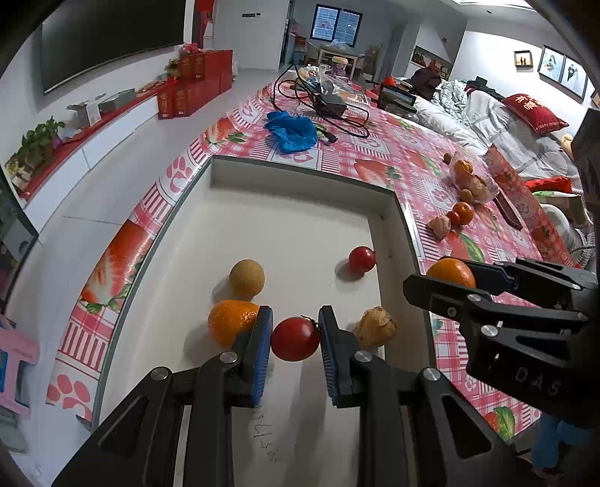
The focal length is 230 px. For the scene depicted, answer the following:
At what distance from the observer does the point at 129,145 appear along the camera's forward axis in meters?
1.231

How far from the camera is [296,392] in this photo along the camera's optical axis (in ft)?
0.432

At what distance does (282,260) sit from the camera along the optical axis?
0.194 metres

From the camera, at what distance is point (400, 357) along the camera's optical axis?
15.5cm

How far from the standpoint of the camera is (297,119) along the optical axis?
1.100 feet

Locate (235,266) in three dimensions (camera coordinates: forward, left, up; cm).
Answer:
(15.6, 4.1, -0.8)

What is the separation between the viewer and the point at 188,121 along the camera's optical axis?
1.544m

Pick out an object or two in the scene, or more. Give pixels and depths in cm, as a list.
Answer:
- red tomato (295, 339): 10.5 cm
- tan round fruit (246, 279): 15.3 cm
- papery husked fruit (376, 326): 14.4 cm
- white tray (300, 173): 23.1 cm

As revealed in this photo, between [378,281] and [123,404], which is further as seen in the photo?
[378,281]

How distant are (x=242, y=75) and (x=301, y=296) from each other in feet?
13.509

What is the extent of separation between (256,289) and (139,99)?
207.5 centimetres

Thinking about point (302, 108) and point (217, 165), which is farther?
point (302, 108)

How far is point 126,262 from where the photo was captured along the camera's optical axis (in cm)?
15.4

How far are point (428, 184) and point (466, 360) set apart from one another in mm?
296

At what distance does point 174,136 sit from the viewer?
1363 millimetres

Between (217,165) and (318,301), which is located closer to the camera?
(318,301)

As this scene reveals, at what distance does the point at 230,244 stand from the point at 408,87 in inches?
107.21

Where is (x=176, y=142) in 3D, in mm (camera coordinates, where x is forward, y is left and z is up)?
(1318, 825, 797)
